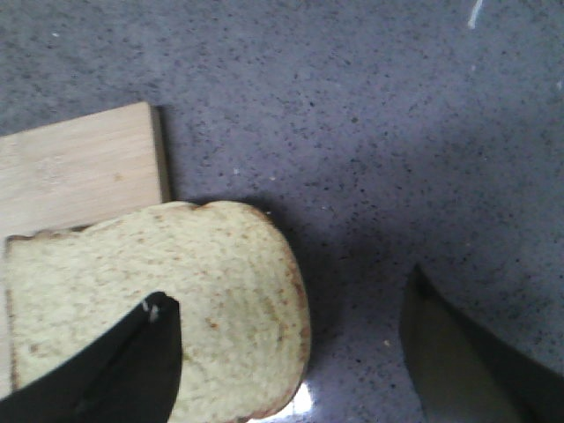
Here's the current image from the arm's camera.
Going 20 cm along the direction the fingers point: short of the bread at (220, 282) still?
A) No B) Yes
A)
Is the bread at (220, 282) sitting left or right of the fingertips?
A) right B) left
B)
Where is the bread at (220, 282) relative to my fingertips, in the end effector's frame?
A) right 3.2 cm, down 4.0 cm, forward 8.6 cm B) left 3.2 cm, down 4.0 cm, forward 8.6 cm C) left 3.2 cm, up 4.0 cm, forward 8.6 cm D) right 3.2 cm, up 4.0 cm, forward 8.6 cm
B)
